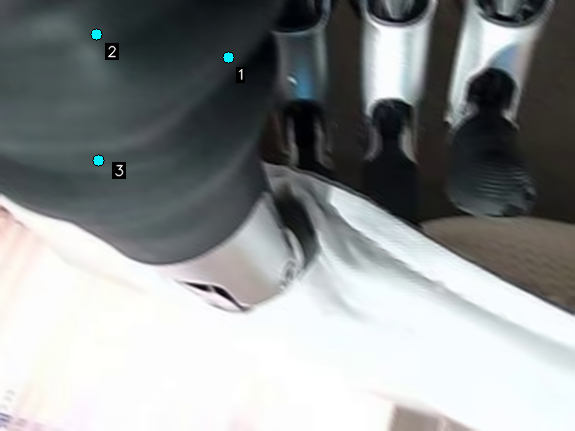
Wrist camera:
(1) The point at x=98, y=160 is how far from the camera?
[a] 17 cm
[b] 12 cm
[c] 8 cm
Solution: [c] 8 cm
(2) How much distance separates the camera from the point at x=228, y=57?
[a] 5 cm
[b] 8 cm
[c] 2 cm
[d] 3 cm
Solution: [b] 8 cm
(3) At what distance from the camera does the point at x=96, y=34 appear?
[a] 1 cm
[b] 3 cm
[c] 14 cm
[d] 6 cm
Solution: [d] 6 cm
